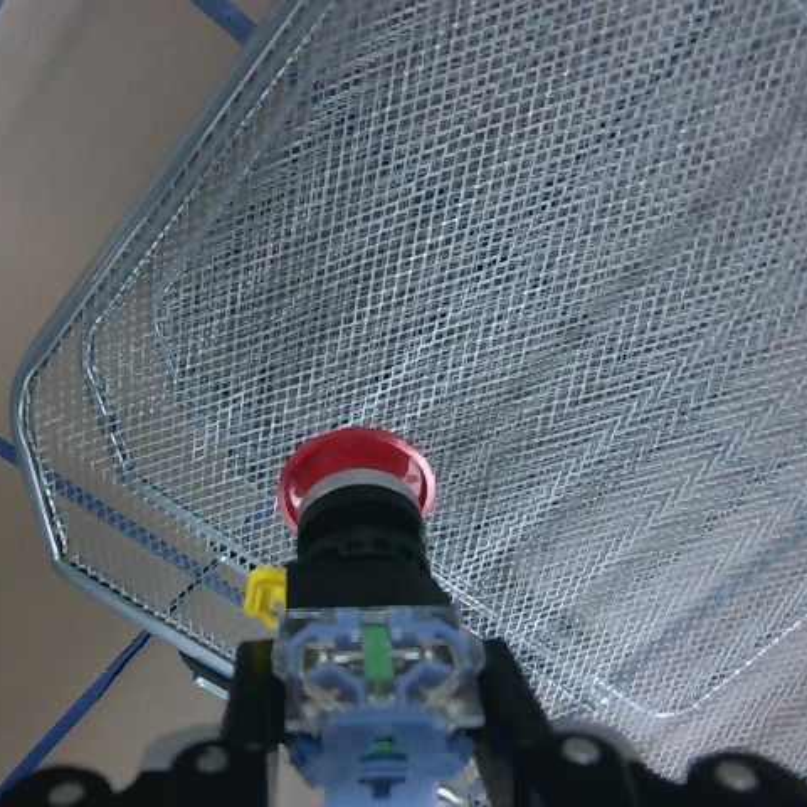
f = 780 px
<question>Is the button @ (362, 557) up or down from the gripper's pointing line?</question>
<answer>up</answer>
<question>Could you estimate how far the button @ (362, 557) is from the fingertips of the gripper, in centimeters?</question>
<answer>2.6 centimeters</answer>
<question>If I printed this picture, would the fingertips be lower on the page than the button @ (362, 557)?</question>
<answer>yes</answer>
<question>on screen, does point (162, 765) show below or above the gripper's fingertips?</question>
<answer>below</answer>
